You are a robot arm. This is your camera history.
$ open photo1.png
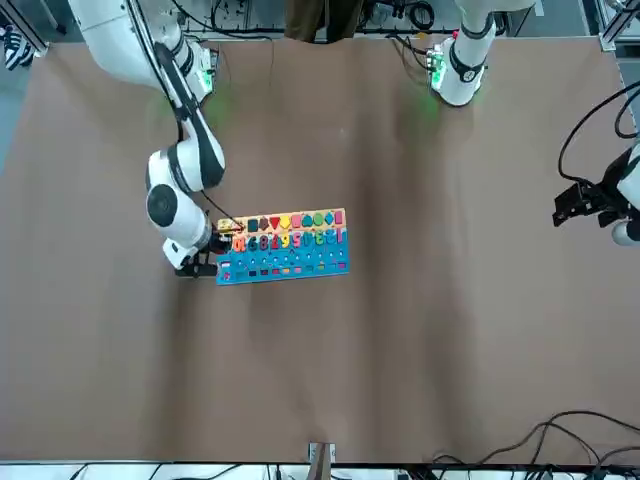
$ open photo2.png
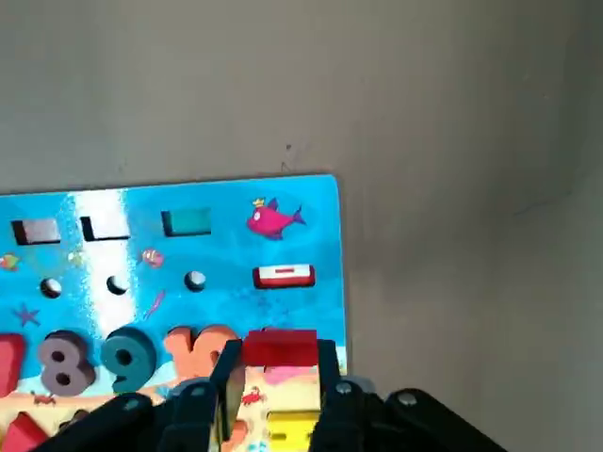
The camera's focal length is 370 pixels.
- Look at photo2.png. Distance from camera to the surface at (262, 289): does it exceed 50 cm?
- No
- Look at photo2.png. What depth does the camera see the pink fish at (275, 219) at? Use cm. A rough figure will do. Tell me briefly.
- It's roughly 19 cm from the lens.
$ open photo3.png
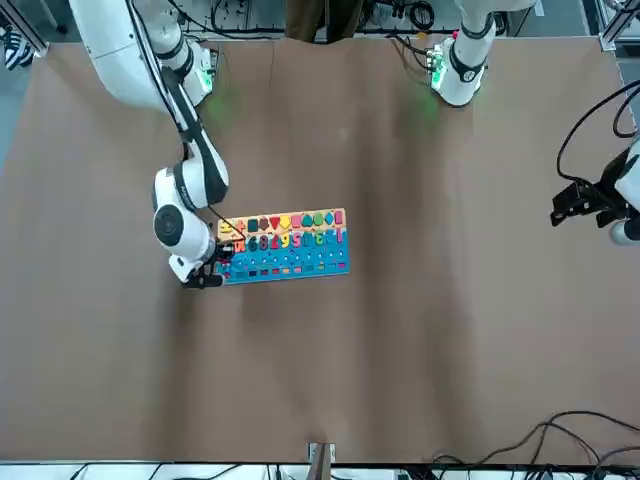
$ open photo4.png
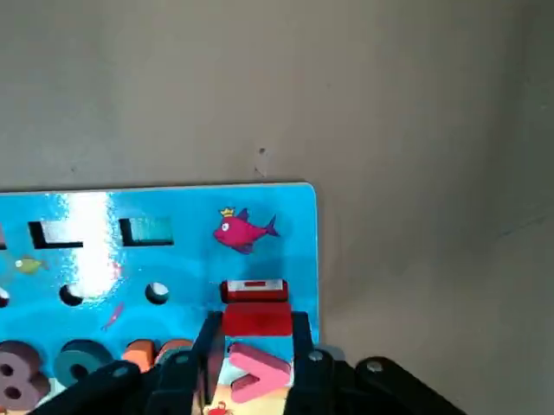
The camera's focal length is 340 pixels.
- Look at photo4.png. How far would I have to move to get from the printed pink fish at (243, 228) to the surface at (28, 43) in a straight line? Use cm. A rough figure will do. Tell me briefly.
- The distance is about 12 cm.
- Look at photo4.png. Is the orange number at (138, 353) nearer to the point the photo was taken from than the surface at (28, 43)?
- No
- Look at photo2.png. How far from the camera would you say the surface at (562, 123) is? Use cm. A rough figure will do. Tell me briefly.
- Estimated at 18 cm.
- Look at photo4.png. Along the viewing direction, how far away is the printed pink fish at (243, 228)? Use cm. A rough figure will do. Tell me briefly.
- Roughly 16 cm from the viewpoint.
